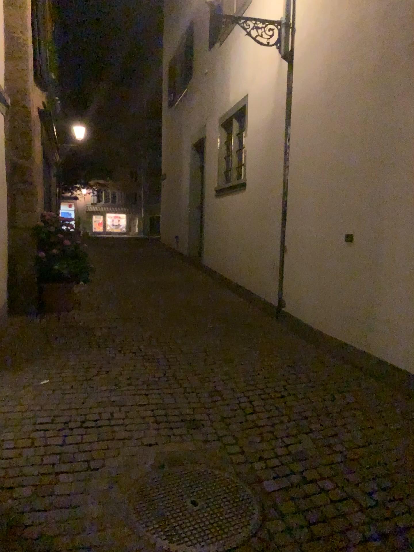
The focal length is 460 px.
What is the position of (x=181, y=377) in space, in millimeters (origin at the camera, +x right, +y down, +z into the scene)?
(-227, 973, 4164)

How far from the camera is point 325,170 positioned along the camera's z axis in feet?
15.4

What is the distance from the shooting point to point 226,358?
4660 millimetres

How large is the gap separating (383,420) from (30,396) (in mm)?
2645

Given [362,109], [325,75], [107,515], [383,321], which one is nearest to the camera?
[107,515]

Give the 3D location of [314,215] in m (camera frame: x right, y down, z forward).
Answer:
(1.16, -0.58, 4.89)

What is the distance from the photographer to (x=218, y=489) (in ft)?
8.49

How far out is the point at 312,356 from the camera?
4.60 meters

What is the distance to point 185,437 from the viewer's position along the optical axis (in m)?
3.11

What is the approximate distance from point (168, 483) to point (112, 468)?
354 millimetres

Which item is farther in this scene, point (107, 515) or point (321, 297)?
point (321, 297)

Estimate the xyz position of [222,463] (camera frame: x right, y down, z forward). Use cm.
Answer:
(10, 120, 284)

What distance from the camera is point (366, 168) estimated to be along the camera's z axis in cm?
422

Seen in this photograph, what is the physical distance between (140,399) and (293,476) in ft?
4.67

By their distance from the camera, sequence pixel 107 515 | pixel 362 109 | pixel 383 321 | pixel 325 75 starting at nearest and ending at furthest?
pixel 107 515 < pixel 383 321 < pixel 362 109 < pixel 325 75

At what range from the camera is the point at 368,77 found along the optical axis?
4168 millimetres

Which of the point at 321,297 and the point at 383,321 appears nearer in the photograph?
the point at 383,321

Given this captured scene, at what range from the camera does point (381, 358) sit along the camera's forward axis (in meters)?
4.02

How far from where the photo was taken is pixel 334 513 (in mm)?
2377

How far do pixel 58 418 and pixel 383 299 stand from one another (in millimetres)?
2803

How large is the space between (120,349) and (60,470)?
86.1 inches

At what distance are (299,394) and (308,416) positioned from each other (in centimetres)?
36
